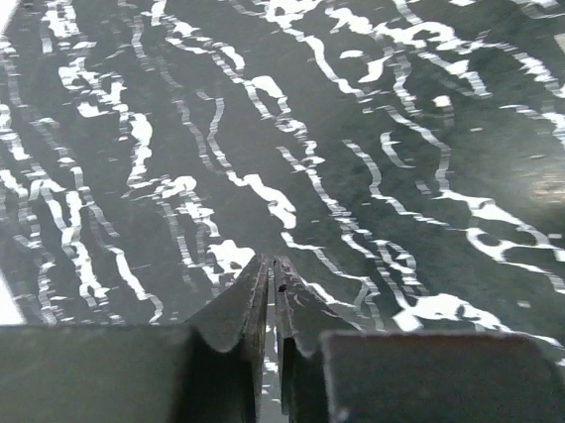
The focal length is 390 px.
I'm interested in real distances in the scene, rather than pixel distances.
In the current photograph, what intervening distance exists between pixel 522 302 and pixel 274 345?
0.509 ft

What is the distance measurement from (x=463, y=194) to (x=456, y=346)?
0.212 m

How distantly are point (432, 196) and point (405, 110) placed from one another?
56 millimetres

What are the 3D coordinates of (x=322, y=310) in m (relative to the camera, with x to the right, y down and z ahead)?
(0.010, 0.024, 0.093)

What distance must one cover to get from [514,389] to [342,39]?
26.6 cm

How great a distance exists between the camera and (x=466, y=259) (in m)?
0.222

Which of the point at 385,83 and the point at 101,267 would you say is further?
the point at 101,267

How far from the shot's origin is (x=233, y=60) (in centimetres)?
30.0

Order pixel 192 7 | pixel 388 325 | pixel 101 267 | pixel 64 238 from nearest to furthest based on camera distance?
pixel 388 325, pixel 192 7, pixel 101 267, pixel 64 238

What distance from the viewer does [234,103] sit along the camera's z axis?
29.7 cm

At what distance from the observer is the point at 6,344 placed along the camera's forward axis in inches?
1.28

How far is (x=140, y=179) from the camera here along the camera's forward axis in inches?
13.19

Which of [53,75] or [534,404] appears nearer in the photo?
[534,404]

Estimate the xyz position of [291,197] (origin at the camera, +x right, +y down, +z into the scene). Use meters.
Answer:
(0.006, -0.010, 0.271)

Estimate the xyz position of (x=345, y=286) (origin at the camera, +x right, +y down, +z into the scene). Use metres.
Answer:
(0.041, 0.049, 0.251)

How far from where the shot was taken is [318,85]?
267 millimetres

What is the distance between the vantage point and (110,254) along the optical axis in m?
0.346

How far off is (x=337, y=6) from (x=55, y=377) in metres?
0.286

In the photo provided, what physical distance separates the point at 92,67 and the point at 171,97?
112 mm

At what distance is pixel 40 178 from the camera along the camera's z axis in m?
0.398

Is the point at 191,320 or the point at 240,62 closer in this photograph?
the point at 191,320

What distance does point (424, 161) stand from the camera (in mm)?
235

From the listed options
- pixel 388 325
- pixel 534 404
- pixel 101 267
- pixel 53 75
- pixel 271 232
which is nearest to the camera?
pixel 534 404
